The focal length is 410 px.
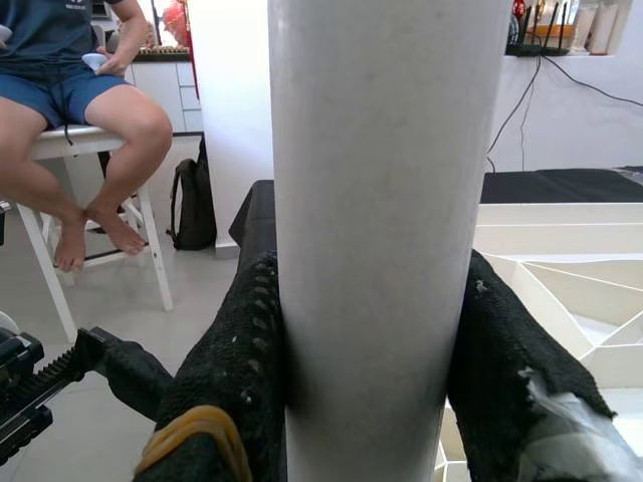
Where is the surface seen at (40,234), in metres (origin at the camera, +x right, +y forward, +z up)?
(-0.747, 1.083, 0.006)

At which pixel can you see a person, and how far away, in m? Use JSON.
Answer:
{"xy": [70, 100], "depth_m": 1.038}

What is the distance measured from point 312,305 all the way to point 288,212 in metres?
0.01

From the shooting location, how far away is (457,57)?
0.05m

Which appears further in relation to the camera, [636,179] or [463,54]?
[636,179]

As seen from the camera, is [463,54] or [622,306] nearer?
[463,54]

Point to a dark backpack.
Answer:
(192, 211)

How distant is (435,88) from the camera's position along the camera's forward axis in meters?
0.05

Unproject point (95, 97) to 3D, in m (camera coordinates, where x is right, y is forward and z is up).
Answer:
(-0.568, 1.026, 0.351)

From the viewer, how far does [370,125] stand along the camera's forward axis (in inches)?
2.09

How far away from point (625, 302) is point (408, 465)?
1.071ft

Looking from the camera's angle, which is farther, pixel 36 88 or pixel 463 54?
pixel 36 88

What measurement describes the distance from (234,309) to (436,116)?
0.04m

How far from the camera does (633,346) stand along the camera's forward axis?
0.871 ft

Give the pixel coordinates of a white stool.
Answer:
[42, 258]

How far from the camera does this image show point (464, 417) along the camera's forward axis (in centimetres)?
7.0

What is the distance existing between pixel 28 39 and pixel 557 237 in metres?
1.21

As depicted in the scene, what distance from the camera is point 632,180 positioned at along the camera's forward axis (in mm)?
628

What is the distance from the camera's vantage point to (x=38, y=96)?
100.7 centimetres

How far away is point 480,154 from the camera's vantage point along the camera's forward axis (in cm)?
5.8
